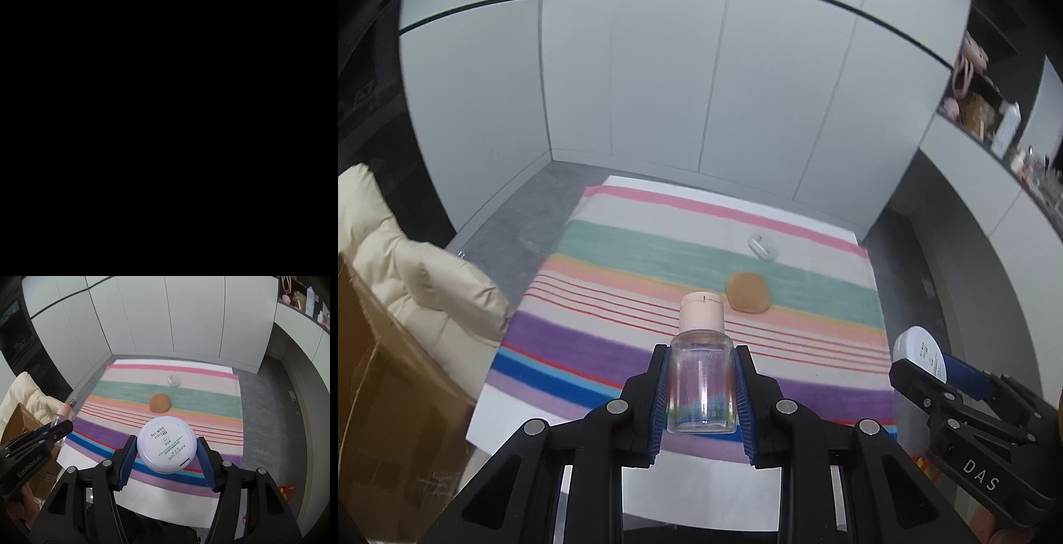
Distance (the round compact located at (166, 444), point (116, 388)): 41.3 centimetres
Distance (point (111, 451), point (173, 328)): 113.7 centimetres
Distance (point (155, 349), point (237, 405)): 119.2 centimetres
